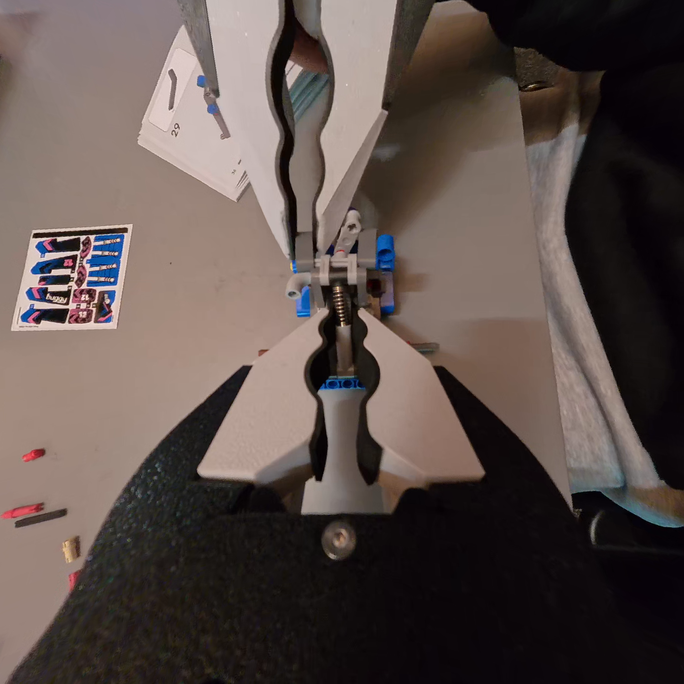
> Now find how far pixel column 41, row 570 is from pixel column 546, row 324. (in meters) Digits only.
0.337
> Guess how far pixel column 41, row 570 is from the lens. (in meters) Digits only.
0.175
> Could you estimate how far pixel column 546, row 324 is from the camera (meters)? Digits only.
0.166
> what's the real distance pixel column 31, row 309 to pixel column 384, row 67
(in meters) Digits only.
0.274
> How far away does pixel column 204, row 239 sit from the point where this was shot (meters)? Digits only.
0.203
